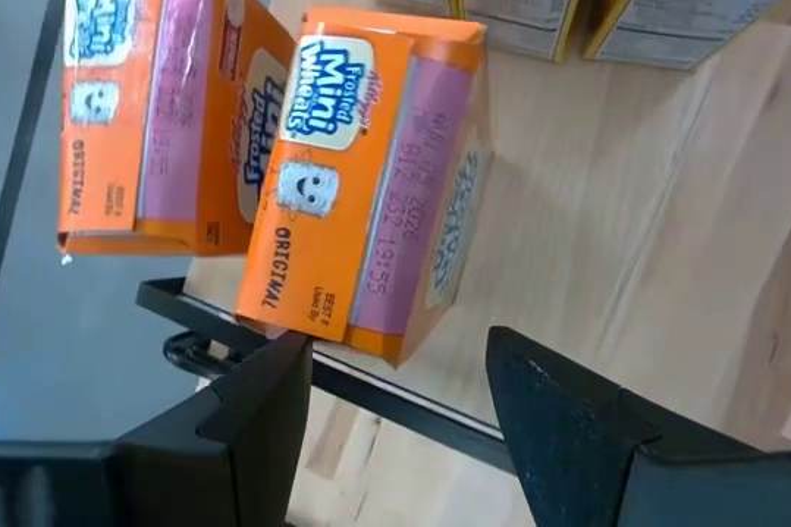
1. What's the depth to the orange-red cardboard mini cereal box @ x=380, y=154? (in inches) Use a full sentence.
The distance between the lens and the orange-red cardboard mini cereal box @ x=380, y=154 is 3.8 in.
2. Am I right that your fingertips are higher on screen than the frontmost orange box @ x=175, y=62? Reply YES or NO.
NO.
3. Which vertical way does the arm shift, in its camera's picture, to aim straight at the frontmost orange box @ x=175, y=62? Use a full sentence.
To face the frontmost orange box @ x=175, y=62 head-on, the arm should shift in its camera frame up.
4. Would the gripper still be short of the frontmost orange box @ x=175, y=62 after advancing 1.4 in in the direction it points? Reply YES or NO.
NO.
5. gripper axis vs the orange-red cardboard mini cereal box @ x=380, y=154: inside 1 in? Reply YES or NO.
NO.
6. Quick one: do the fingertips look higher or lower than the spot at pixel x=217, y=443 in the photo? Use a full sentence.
The fingertips are higher in the photo.
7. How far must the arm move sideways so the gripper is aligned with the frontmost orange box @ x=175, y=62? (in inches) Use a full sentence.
Lining my fingers up with the frontmost orange box @ x=175, y=62 takes a sideways move of 2.1 in left.
